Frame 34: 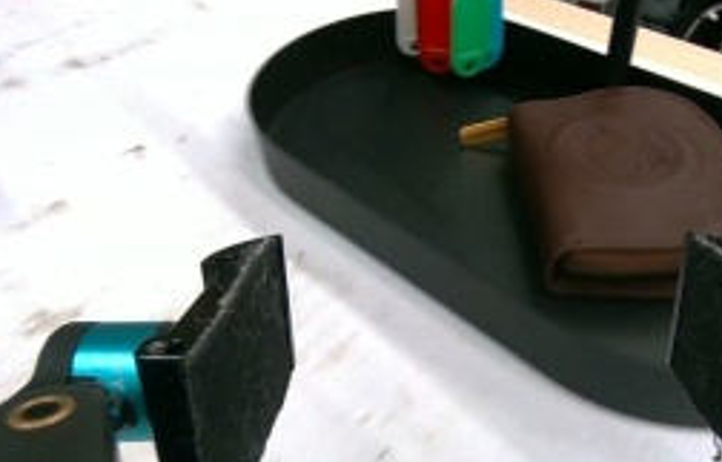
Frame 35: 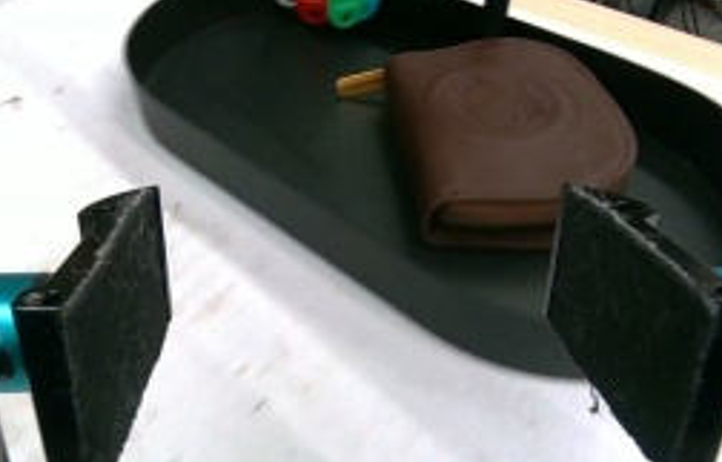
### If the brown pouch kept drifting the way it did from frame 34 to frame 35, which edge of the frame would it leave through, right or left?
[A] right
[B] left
B

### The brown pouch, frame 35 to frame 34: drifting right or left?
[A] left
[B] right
B

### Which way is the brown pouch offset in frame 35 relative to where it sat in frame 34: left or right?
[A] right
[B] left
B

